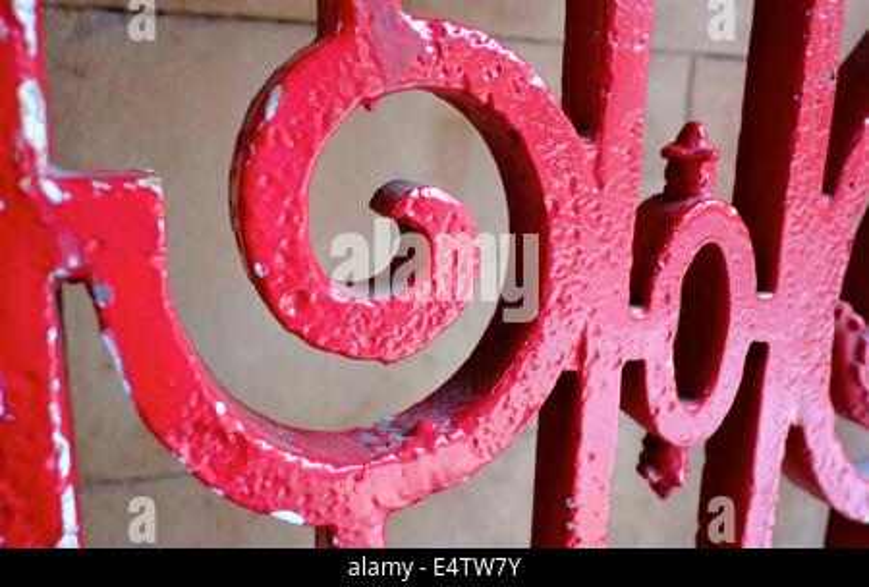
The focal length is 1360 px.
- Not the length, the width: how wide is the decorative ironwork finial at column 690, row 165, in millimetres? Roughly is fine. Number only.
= 31
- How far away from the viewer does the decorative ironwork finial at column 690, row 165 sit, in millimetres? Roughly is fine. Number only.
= 773
